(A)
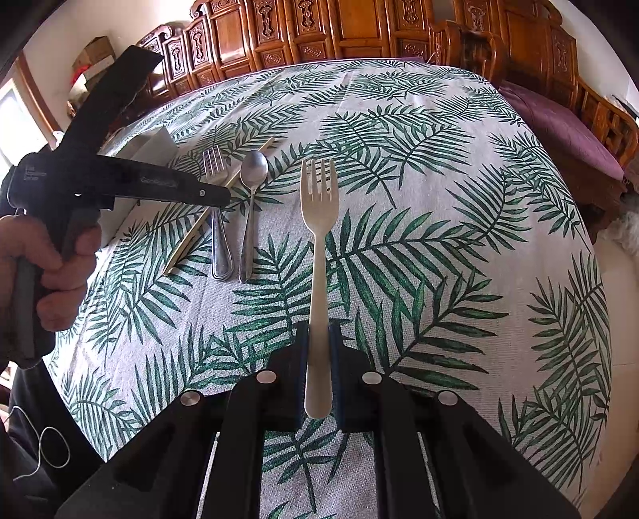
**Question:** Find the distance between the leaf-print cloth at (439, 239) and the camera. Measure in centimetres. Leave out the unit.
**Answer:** 15.7

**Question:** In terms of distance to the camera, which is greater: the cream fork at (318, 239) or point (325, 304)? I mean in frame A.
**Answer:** cream fork at (318, 239)

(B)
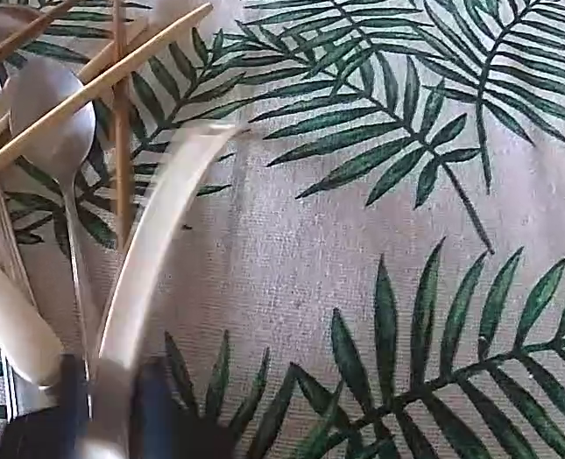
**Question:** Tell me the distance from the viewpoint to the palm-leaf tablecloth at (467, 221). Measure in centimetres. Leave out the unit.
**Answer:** 16.2

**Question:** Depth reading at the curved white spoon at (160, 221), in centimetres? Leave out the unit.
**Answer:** 13.8

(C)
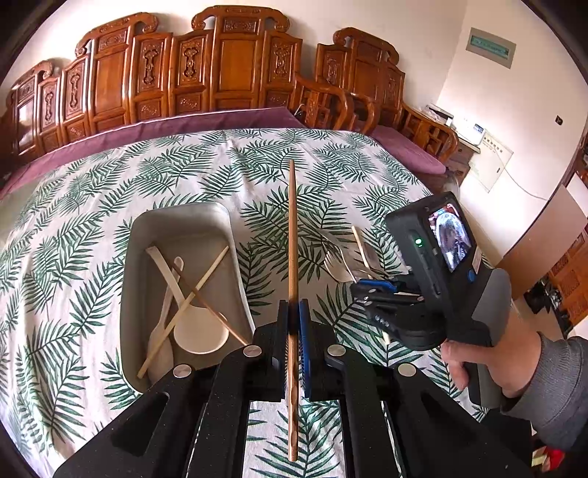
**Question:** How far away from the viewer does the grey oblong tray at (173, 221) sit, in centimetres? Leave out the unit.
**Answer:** 25.7

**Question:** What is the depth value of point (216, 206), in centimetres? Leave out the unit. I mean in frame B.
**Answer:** 15.9

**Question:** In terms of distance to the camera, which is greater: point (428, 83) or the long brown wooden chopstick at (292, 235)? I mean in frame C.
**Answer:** point (428, 83)

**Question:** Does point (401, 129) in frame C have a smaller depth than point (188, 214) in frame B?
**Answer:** No.

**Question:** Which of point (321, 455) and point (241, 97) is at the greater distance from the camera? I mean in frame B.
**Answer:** point (241, 97)

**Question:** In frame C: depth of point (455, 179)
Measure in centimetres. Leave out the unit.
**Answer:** 139.8

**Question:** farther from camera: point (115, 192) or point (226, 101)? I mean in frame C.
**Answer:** point (226, 101)

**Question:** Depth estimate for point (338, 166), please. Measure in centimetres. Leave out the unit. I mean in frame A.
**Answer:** 21.3

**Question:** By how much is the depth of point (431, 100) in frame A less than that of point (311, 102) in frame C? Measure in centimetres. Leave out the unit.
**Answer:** 61.9

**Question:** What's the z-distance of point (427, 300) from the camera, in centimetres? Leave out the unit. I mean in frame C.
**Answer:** 14.0

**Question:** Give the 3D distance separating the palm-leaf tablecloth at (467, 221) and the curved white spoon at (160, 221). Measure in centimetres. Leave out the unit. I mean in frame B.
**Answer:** 9.3

